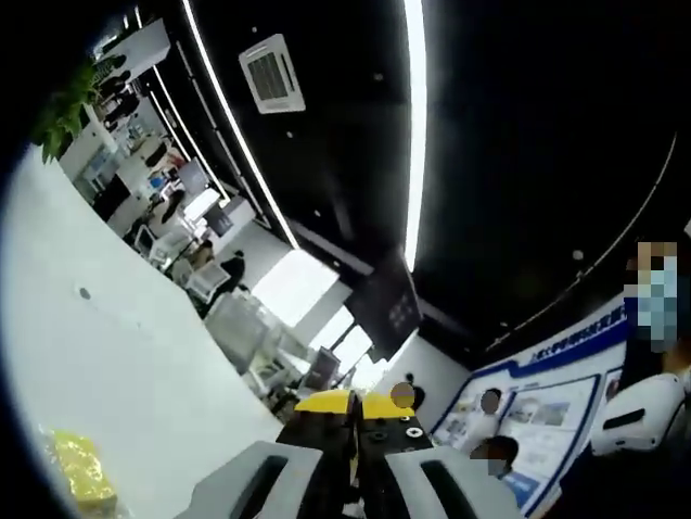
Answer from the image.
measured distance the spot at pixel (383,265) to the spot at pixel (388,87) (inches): 64
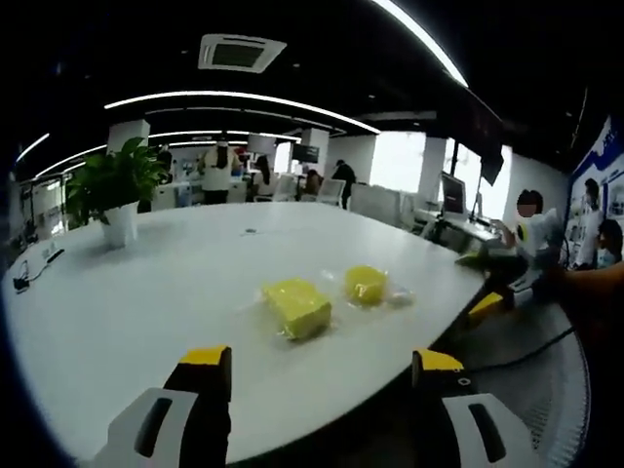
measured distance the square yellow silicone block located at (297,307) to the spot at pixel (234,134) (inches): 274
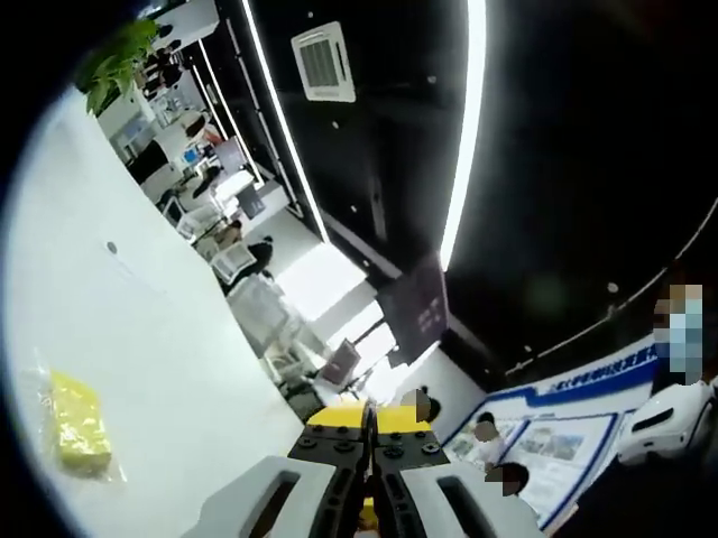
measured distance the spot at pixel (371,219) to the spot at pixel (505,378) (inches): 144
